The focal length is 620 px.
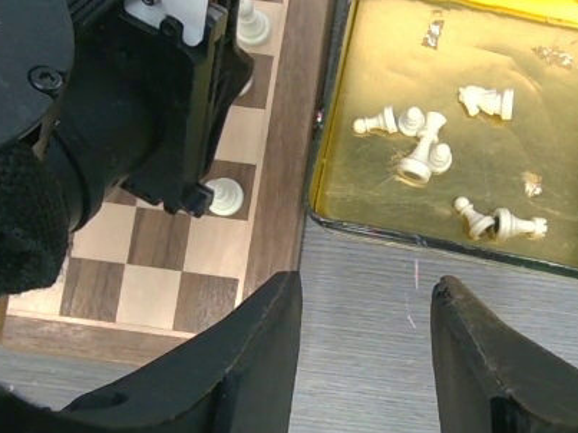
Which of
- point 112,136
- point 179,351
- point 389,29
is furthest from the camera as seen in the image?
point 389,29

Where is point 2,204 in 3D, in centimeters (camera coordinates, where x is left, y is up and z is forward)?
(5.0, 0.2, 11.8)

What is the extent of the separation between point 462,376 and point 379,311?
255mm

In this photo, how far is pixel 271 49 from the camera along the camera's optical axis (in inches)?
13.56

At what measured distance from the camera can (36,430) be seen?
0.139 feet

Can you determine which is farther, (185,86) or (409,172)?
(409,172)

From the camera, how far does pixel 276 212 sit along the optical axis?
33.3 cm

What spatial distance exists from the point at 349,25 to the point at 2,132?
0.789 feet

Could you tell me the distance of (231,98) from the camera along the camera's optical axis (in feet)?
0.947

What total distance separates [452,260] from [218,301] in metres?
0.131

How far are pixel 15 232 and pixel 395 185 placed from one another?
24.8 centimetres

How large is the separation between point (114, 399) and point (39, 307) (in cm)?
28.6

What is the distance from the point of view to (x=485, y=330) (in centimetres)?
10.0

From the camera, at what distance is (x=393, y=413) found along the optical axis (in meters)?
0.338

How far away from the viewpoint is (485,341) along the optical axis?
95 mm

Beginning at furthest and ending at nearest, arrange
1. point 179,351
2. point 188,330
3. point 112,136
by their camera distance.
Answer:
point 188,330 > point 112,136 > point 179,351

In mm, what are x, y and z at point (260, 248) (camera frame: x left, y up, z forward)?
(14, -17, 332)

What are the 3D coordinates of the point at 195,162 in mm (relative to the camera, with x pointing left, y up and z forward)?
(32, 19, 230)

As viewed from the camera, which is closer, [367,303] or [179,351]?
[179,351]

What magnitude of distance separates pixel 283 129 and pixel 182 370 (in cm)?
25.8

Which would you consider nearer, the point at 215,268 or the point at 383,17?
the point at 215,268

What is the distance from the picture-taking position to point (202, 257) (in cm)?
33.5

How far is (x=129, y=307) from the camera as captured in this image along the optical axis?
0.336 meters
